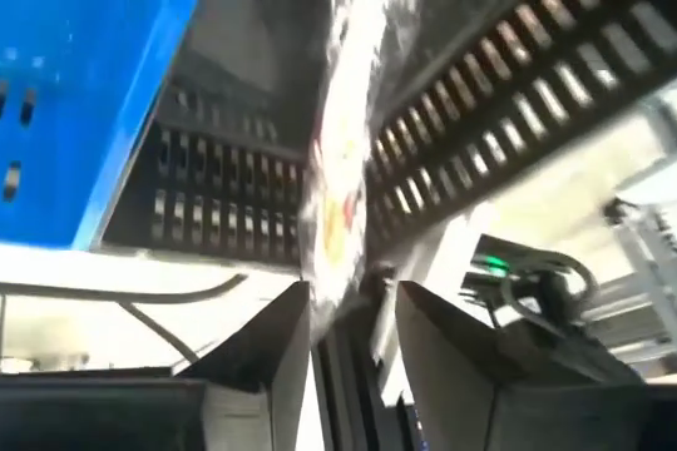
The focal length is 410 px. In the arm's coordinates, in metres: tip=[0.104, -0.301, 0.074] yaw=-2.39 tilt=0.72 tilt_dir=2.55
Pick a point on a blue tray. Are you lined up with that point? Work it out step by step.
Blue tray: pixel (41, 70)
Where the gripper would land if lowered vertically: (327, 172)
Gap right in the image ≈ -0.082 m
Gap up in the image ≈ 0.022 m
Image right, in the arm's axes = (cos(yaw), sin(yaw)) = (cos(-2.39), sin(-2.39)) = (-0.731, -0.683)
Image up, in the arm's axes = (-sin(yaw), cos(yaw)) = (0.683, -0.731)
Move = gap right × image right + gap up × image up = -0.082 × (-0.731, -0.683) + 0.022 × (0.683, -0.731) = (0.075, 0.040) m
New position = tip + move = (0.104, -0.301) + (0.075, 0.040) = (0.179, -0.261) m
Length of the move = √(0.075² + 0.040²) = 0.085 m
Lined up (within 0.02 m)? 0.085 ≥ 0.02, so no
